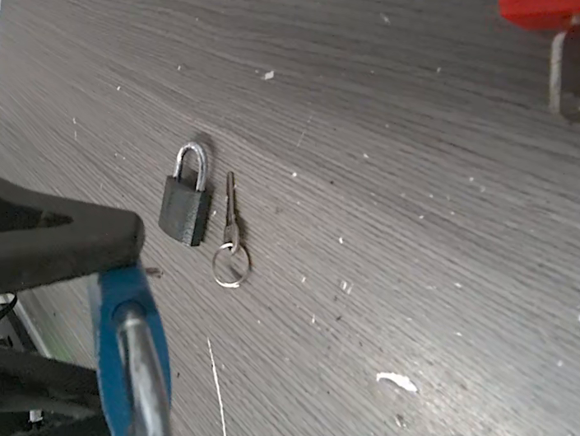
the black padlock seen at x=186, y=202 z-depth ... 11 inches
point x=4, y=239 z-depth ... 4 inches
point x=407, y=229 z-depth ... 9 inches
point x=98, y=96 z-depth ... 15 inches
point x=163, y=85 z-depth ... 13 inches
